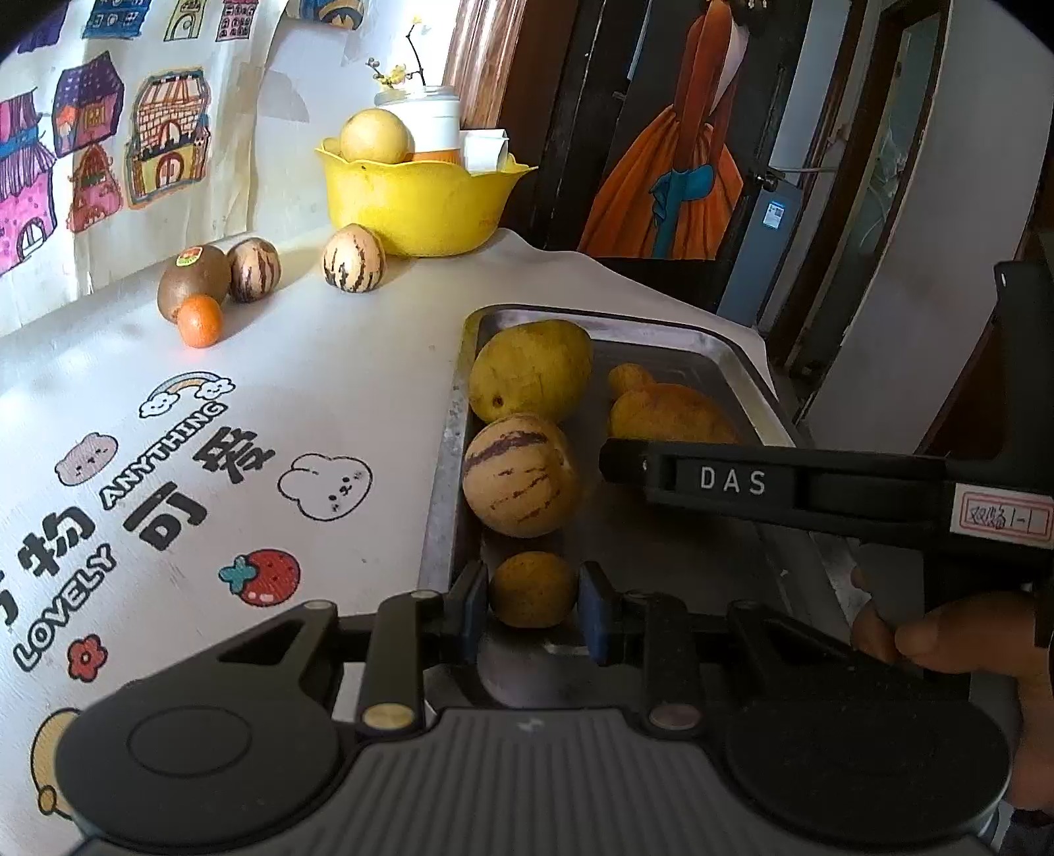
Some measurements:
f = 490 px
> Let me know whether the striped melon at pixel (518, 473) exceeds 3 centimetres in width. Write 1 for yes and 0 for no.
1
> Guess how far the metal tray at pixel (711, 563) is from the lens. Spell it out.
twenty centimetres
> Which of the striped melon at pixel (518, 473) and the yellow bowl at pixel (422, 206) is at the greater distance from the camera?
the yellow bowl
> Looking at this photo, what's the depth of the yellow fruit at pixel (535, 367)? Spell it out.
twenty-two centimetres
